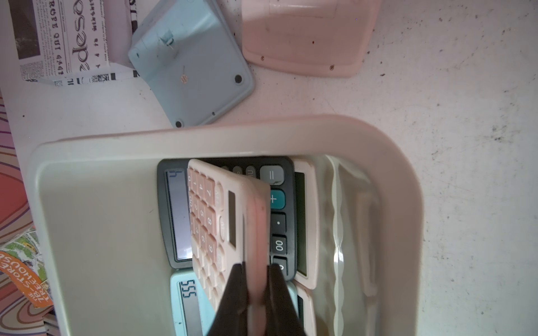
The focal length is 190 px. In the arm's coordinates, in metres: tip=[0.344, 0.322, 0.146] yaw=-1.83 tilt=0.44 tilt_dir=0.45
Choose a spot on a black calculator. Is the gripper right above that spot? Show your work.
Black calculator: at (279, 221)
Spot straight below the gripper: (261, 275)
Offset right in the picture ~ -0.008 m, ignoring height (the point only appears right of the landing spot because of the viewpoint)
Offset up in the picture ~ -0.007 m, ignoring height (the point only appears above the landing spot because of the viewpoint)
Picture right, in the arm's axes = (cos(yaw), sin(yaw)) = (cos(-1.83), sin(-1.83)) = (-0.256, -0.967)
Picture up, in the arm's axes = (-sin(yaw), cos(yaw)) = (0.967, -0.256)
Move = offset right * picture right + offset up * picture up = -0.008 * (-0.256, -0.967) + (-0.007) * (0.967, -0.256) = (-0.005, 0.010) m
Target = tip + move = (0.344, 0.322) + (-0.005, 0.010) = (0.339, 0.332) m
Length of the move = sqrt((-0.005)**2 + 0.010**2) = 0.011 m
Lined up (within 0.02 m)? 0.011 < 0.02, so yes
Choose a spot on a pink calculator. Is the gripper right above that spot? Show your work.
Pink calculator: at (230, 215)
Spot straight below the gripper: (261, 275)
Offset right in the picture ~ -0.020 m
Offset up in the picture ~ 0.025 m
Picture right, in the arm's axes = (cos(yaw), sin(yaw)) = (cos(-1.83), sin(-1.83)) = (-0.256, -0.967)
Picture up, in the arm's axes = (-sin(yaw), cos(yaw)) = (0.967, -0.256)
Move = offset right * picture right + offset up * picture up = -0.020 * (-0.256, -0.967) + 0.025 * (0.967, -0.256) = (0.029, 0.013) m
Target = tip + move = (0.344, 0.322) + (0.029, 0.013) = (0.373, 0.335) m
Length of the move = sqrt(0.029**2 + 0.013**2) = 0.032 m
Lined up (within 0.02 m)? 0.032 >= 0.02, so no
